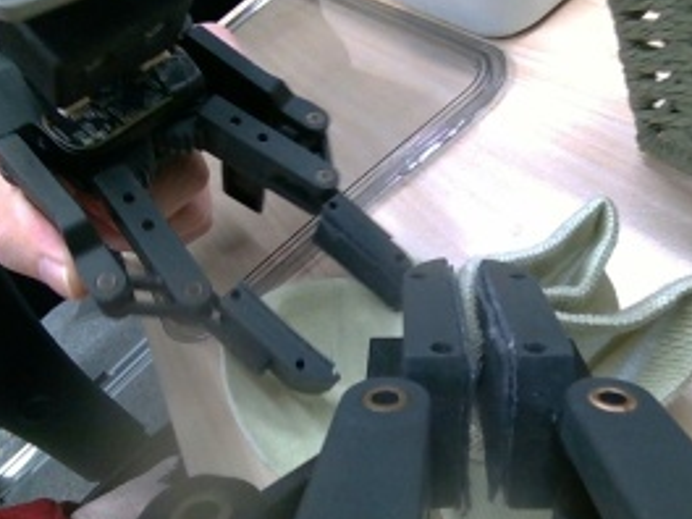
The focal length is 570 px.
Behind point <585, 517>, at a greater camera distance, sits point <486, 197>, by 0.159 m.
The camera sees point <533, 321> at a depth of 0.078 m.
Along the camera's viewing axis, point <266, 161> is 0.191 m out.
A string stretched from point <585, 517> to point <533, 321> would measure 0.026 m.
Along the camera's viewing axis, point <195, 82> is 0.190 m out.
